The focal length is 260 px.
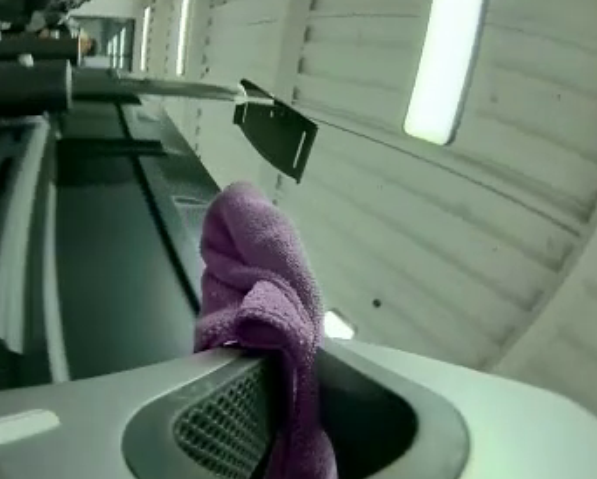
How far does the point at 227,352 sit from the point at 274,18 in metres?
2.522

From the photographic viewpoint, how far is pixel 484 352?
1.220 metres

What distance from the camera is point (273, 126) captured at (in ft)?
1.520

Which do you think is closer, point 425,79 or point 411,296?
point 425,79

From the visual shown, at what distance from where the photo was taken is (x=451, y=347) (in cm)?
136.2

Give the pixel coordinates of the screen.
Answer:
[109,261]

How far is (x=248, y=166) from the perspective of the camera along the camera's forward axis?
2.505 meters

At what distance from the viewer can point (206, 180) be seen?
14.89 inches

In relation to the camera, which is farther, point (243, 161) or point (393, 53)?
point (243, 161)

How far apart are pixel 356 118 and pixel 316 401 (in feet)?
5.427

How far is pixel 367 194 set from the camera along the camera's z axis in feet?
5.206

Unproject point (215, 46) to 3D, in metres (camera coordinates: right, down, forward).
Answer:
(-0.994, -2.240, 2.535)

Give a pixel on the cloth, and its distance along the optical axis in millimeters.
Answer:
(257, 313), 95 millimeters

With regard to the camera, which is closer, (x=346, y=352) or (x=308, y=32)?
(x=346, y=352)

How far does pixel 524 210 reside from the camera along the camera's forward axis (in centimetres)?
96.7

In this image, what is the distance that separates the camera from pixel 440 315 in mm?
1382

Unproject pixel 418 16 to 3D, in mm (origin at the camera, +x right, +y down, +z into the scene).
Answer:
(642, -1156, 1029)

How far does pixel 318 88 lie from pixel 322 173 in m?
0.613

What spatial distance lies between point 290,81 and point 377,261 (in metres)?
1.432
